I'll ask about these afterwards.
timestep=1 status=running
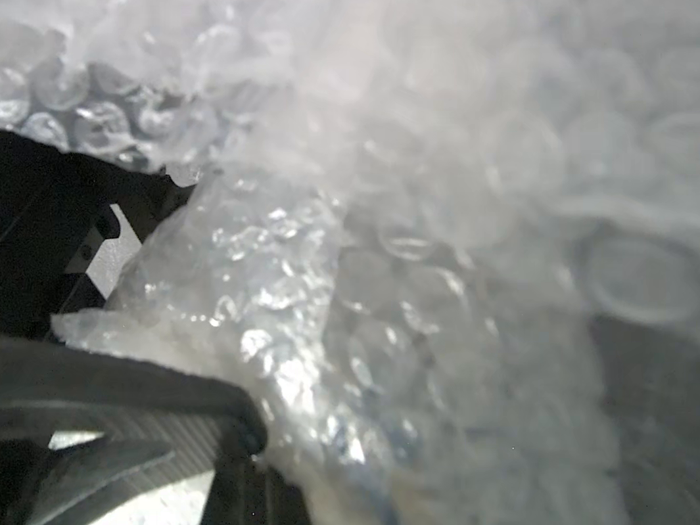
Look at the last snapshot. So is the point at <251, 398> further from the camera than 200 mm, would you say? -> no
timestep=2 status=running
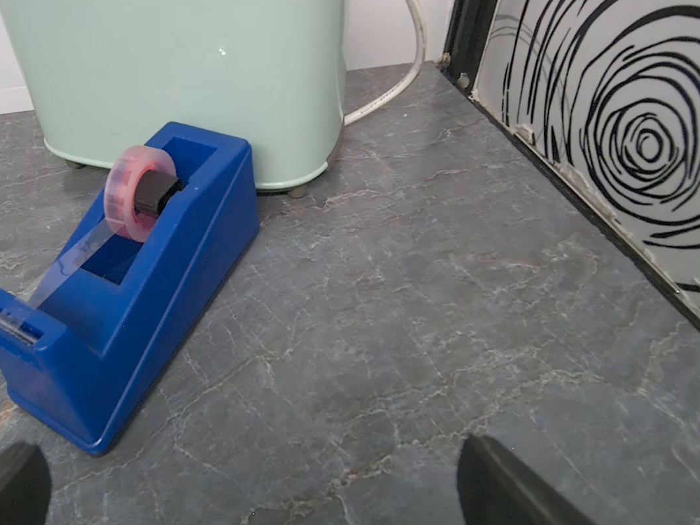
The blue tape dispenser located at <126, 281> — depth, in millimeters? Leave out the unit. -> 182
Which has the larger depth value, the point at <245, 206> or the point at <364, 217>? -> point at <364, 217>
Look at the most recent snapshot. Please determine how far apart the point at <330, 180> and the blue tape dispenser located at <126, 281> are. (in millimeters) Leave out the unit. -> 179
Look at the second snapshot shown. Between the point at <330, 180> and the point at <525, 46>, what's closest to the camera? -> point at <330, 180>
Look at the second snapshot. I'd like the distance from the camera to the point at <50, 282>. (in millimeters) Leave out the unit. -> 182
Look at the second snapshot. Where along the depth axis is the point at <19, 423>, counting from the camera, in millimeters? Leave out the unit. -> 189
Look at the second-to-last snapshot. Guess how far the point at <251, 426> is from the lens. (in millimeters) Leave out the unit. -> 79
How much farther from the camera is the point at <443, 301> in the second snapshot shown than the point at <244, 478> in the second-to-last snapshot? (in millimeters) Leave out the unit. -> 185
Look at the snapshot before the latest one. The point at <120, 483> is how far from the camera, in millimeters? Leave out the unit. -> 95
